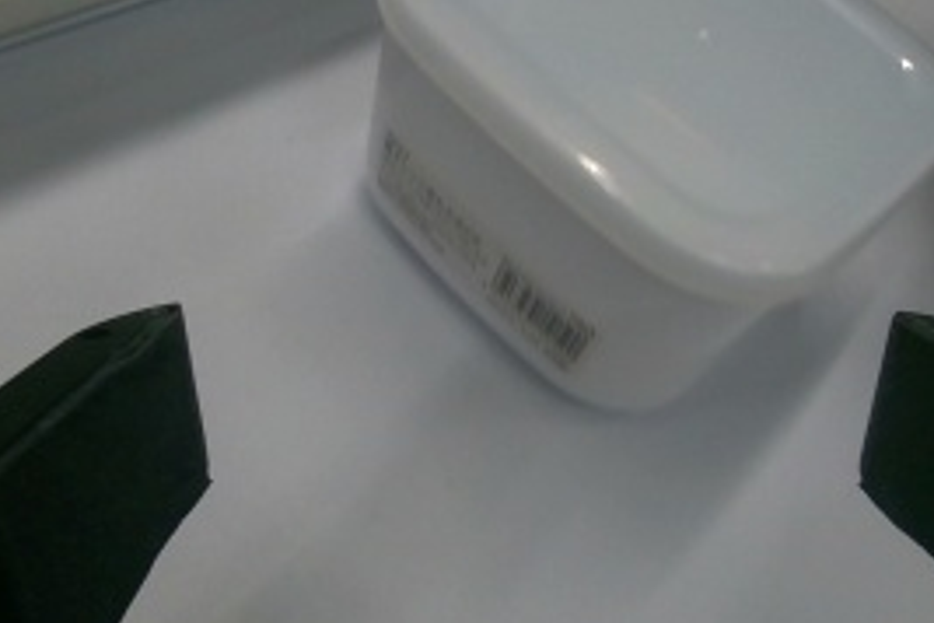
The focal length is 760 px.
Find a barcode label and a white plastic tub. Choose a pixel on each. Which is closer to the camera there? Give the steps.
Barcode label: pixel (550, 323), depth ≈ 17.0 cm
White plastic tub: pixel (599, 222), depth ≈ 13.8 cm
Comparison: 13.8 < 17.0
Answer: white plastic tub
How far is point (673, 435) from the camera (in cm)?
19.0
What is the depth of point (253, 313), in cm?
17.6
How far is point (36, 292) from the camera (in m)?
0.165
